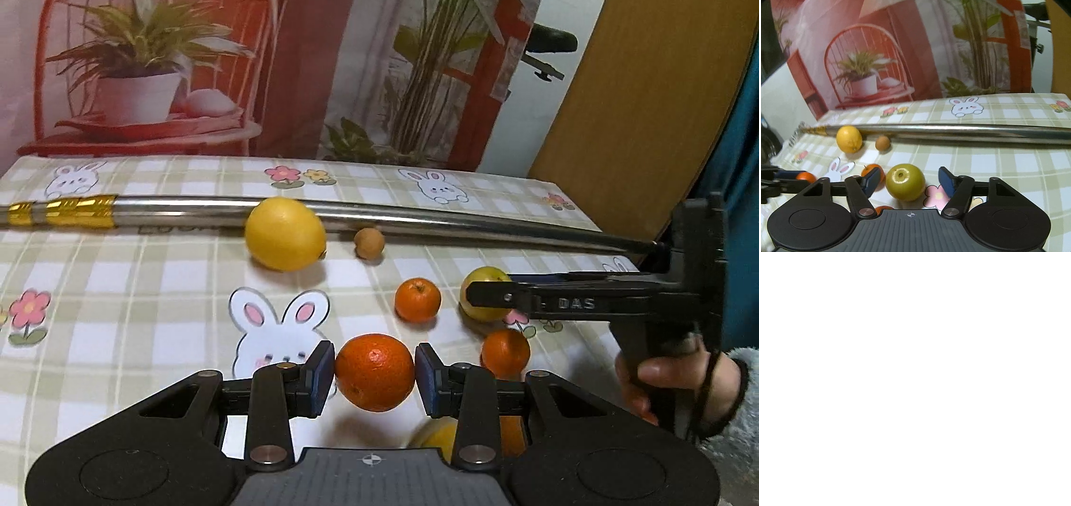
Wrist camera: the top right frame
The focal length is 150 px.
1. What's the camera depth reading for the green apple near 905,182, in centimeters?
14.9
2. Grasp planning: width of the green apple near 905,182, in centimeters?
4.6
